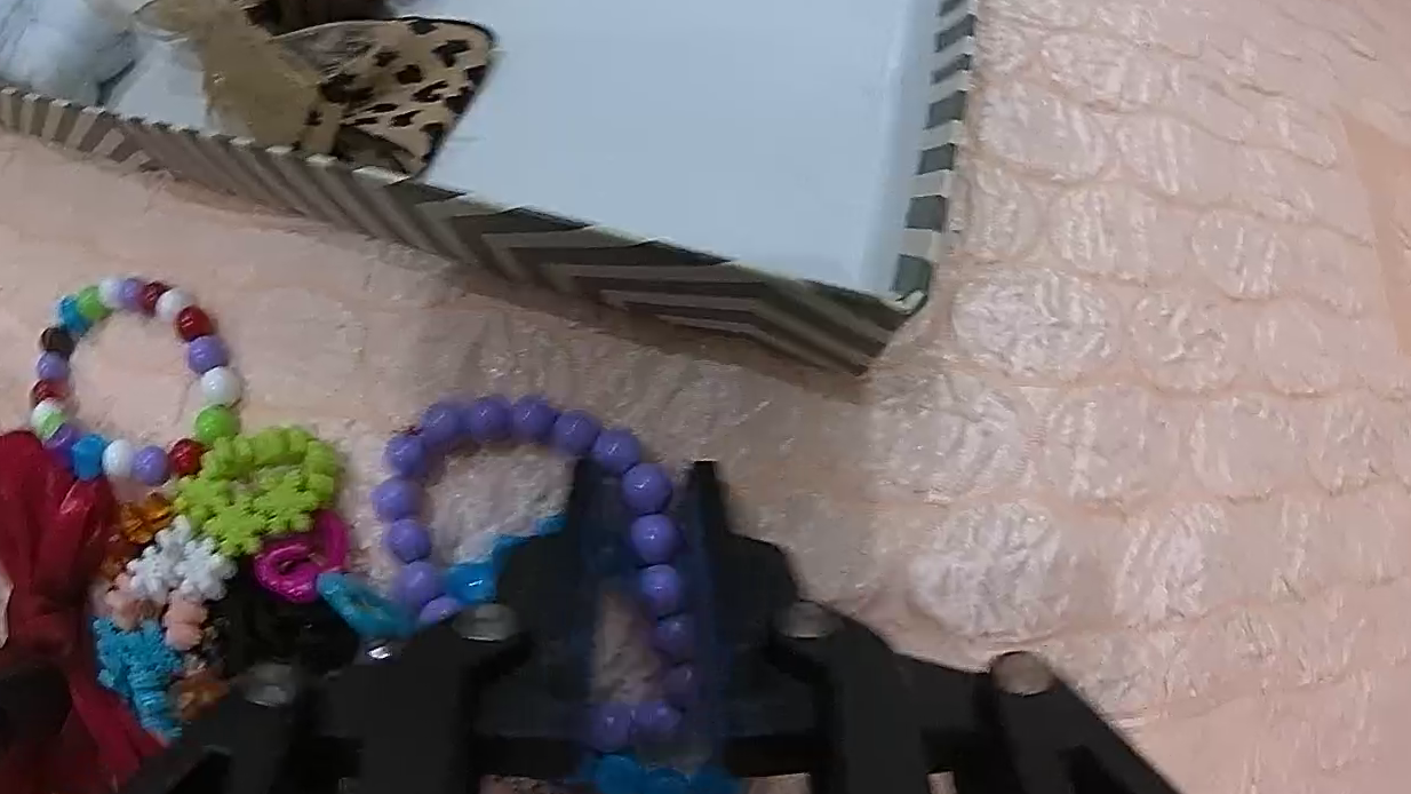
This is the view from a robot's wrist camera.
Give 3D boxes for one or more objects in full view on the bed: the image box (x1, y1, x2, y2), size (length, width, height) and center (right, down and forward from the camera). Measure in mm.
- multicolored bead bracelet: [93, 427, 349, 740], [77, 44, 20], [-99, 38, 113] mm

